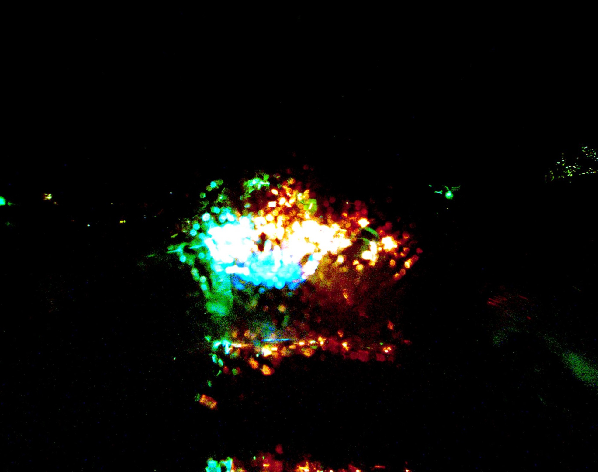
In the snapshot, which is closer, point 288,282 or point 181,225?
point 288,282

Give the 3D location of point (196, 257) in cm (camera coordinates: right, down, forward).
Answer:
(-545, 113, 1543)

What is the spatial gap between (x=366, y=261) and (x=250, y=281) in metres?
5.32

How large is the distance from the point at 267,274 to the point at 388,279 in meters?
3.93

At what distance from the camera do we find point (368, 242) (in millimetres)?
10465

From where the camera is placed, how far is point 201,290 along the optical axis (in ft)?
23.2

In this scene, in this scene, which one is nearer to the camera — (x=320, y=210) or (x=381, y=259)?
(x=381, y=259)

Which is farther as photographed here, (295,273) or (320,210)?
(320,210)

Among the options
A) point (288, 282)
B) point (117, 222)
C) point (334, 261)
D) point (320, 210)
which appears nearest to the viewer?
point (288, 282)

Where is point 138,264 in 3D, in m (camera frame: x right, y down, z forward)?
(-6.89, 1.22, 12.35)

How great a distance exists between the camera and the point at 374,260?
1047cm

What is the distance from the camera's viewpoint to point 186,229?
110 ft

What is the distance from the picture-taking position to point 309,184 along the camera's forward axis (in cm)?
5008

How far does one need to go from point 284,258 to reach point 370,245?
504 cm

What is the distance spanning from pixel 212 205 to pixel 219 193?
0.79 meters

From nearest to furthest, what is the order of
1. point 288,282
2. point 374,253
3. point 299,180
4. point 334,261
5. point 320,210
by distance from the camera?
point 288,282 → point 374,253 → point 334,261 → point 320,210 → point 299,180

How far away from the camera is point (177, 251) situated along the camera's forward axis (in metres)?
20.0

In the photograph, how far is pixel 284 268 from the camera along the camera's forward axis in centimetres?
620

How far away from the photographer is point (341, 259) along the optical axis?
1097cm

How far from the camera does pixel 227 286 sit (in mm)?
6161

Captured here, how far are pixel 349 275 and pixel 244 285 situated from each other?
453 centimetres

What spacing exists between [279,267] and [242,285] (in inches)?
34.6

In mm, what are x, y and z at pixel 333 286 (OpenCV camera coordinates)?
(868, 1274, 7599)
